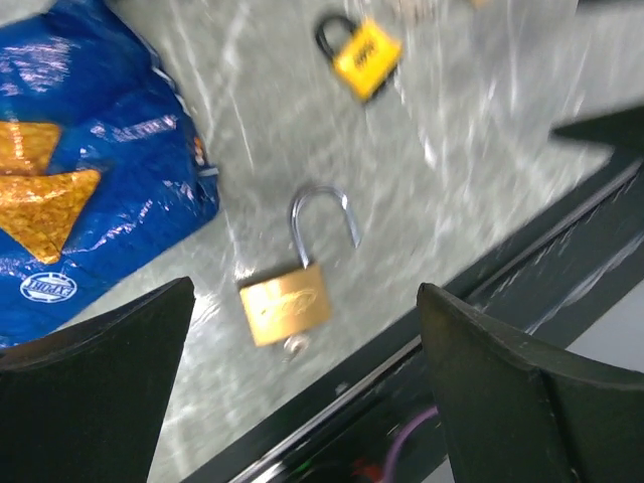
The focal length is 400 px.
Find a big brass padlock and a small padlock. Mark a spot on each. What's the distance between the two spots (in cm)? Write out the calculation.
Big brass padlock: pixel (285, 306), depth ≈ 31.4 cm
Small padlock: pixel (365, 62), depth ≈ 29.2 cm
Gap across the image ≈ 19.5 cm
Depth gap = 31.4 − 29.2 = 2.2 cm
Total distance = √(gap across the image² + depth gap²) = √(19.5² + 2.2²) = 19.6 cm
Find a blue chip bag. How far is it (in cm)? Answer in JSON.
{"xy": [76, 70], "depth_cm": 23.1}
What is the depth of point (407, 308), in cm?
37.0
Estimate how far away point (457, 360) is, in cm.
10.6
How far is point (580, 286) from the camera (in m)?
0.427
